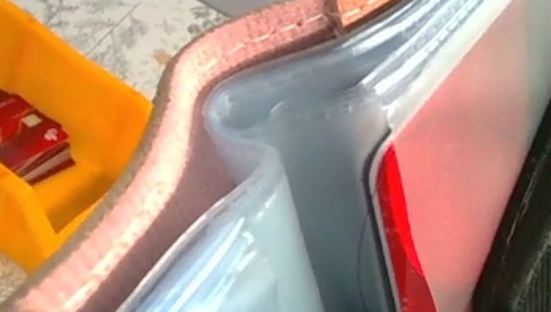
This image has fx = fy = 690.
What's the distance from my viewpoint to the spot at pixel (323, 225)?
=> It's roughly 70 mm from the lens.
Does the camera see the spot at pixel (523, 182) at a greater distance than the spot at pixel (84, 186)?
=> no
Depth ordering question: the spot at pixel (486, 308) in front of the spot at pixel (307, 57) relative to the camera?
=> no
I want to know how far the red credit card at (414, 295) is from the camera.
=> The red credit card at (414, 295) sits about 79 mm away.
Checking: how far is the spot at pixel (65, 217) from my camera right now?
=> Around 511 mm.
